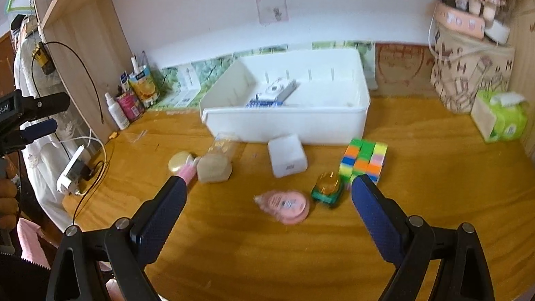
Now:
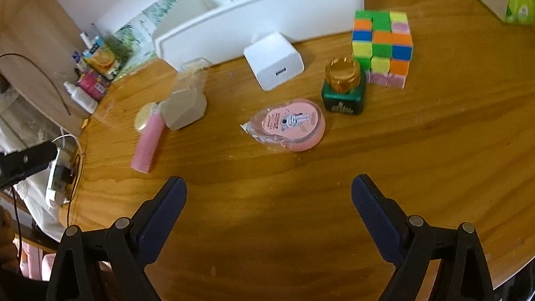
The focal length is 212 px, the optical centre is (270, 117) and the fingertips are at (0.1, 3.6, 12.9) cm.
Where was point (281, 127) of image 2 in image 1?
[280, 206]
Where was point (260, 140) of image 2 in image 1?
[264, 210]
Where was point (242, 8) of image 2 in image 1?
[273, 114]
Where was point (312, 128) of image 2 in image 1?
[299, 212]
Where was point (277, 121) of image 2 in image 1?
[279, 202]
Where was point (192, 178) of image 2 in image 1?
[208, 222]
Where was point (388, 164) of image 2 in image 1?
[341, 245]
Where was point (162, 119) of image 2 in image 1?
[195, 171]
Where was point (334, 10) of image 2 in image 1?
[339, 132]
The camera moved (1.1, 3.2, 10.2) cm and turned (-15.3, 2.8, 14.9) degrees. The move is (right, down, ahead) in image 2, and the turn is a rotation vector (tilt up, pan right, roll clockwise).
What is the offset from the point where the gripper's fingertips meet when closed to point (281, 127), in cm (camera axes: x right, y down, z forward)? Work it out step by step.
Same point in image 1: (280, 206)
Lens distortion: too large to triangulate
Depth ≈ 18.5 cm
Right of the camera = (x − centre x) × depth / focal length = (281 − 270) × 18.5 / 212 = 1.0 cm
Down from the camera = (y − centre y) × depth / focal length = (127 − 117) × 18.5 / 212 = 0.9 cm
Offset = (right, down, depth) − fingertips = (1.0, 0.9, 18.5) − (0.1, 3.6, 12.9) = (0.9, -2.7, 5.6) cm
Would the fingertips close on that exact spot? no
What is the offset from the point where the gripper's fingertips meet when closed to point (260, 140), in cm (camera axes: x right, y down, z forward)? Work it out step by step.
Same point in image 1: (264, 210)
Lens distortion: too large to triangulate
Depth ≈ 19.7 cm
Right of the camera = (x − centre x) × depth / focal length = (260 − 270) × 19.7 / 212 = -0.9 cm
Down from the camera = (y − centre y) × depth / focal length = (140 − 117) × 19.7 / 212 = 2.1 cm
Offset = (right, down, depth) − fingertips = (-0.9, 2.1, 19.7) − (0.1, 3.6, 12.9) = (-1.0, -1.5, 6.8) cm
Would the fingertips close on that exact spot? no
